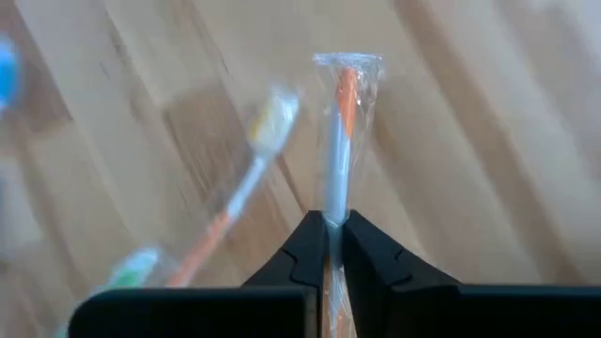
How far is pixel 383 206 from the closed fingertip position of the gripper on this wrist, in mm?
50

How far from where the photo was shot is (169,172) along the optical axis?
6.22 inches

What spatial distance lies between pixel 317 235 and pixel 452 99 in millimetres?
111

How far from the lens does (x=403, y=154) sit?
5.96 inches

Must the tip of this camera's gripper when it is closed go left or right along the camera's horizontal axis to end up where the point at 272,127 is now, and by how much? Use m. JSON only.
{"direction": "left", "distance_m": 0.027}

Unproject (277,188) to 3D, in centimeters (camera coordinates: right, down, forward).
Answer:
(-1.5, 1.0, 15.4)

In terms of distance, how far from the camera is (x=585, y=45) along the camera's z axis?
14.8cm

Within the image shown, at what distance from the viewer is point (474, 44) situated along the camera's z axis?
151 mm

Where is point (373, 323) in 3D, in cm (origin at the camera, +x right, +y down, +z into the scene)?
(1.5, 3.4, 6.7)

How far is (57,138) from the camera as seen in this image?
162mm

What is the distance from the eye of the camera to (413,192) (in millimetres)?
150

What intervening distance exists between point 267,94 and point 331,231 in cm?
9.0

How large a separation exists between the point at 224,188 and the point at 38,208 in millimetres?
103

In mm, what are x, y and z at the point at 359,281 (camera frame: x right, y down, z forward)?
(13, 28, 76)

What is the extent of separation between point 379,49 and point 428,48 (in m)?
0.02

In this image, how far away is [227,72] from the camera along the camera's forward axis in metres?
0.16

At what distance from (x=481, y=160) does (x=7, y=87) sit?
0.25 meters

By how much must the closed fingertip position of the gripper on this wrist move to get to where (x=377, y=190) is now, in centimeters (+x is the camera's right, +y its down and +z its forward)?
(2.5, -0.8, 4.2)

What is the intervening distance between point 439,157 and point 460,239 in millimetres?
42

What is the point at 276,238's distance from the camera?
0.15m

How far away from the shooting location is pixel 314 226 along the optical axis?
3.49 inches

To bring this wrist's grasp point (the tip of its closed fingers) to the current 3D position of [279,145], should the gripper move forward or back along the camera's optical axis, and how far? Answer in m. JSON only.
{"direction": "forward", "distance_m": 0.042}
